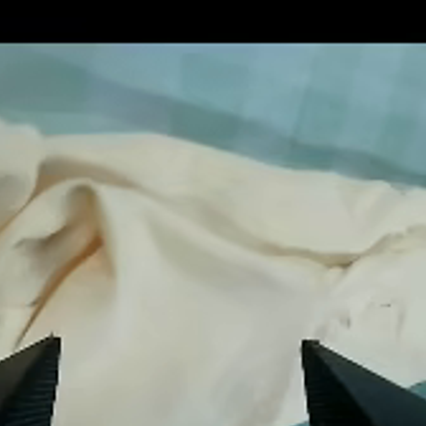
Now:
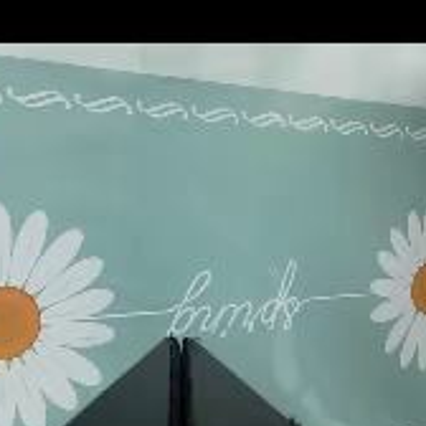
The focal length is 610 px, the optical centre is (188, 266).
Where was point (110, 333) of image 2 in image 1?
out of view
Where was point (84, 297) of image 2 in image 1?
out of view
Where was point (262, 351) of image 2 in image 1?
out of view
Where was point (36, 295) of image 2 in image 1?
out of view
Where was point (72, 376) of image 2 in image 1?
out of view
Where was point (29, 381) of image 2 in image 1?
out of view
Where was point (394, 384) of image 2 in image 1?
out of view
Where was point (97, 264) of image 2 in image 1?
out of view
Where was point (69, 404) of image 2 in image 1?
out of view
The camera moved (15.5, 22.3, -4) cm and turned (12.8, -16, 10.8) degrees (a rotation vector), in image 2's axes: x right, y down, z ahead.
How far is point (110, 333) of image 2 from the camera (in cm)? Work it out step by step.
Same point in image 1: out of view, so can't triangulate
Estimated depth ~ 34.0 cm
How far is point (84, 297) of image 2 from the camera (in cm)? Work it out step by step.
Same point in image 1: out of view, so can't triangulate
Estimated depth ~ 33.2 cm
